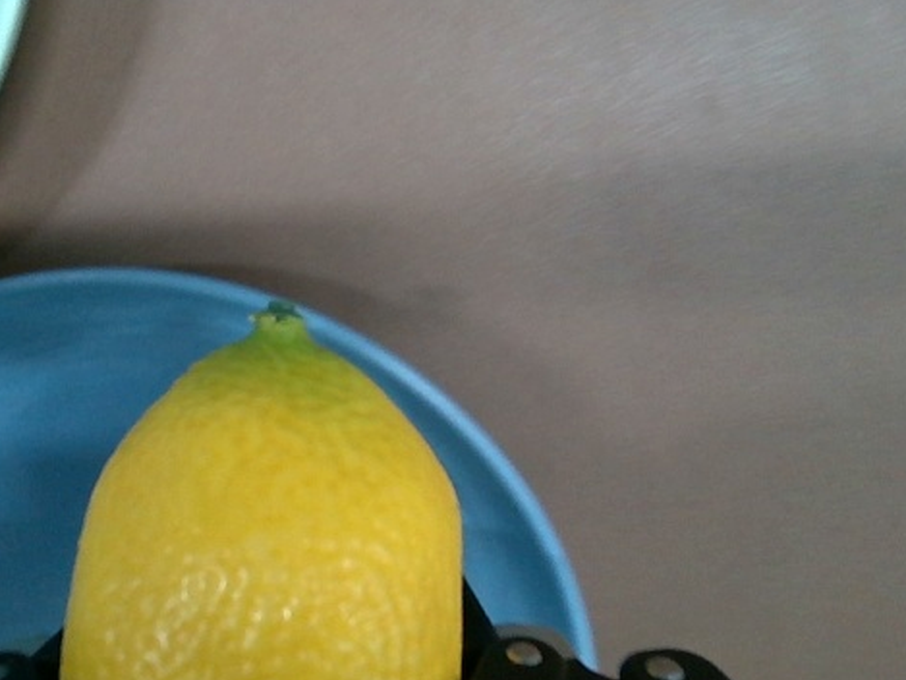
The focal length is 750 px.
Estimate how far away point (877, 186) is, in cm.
15.7
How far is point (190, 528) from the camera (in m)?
0.101
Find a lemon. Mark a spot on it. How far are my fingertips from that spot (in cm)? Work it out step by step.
Where the fingertips would meet: pixel (293, 576), depth ≈ 16.4 cm
Lemon: pixel (267, 595), depth ≈ 9.6 cm
Ahead = object depth - fingertip depth = 9.6 - 16.4 = -6.8 cm
Right of the fingertips ≈ 0.1 cm
Down from the fingertips ≈ -2.2 cm
Total distance = √(ahead² + right² + down²) = √((-6.8)² + 0.1² + (-2.2)²) = 7.1 cm
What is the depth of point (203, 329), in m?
0.154
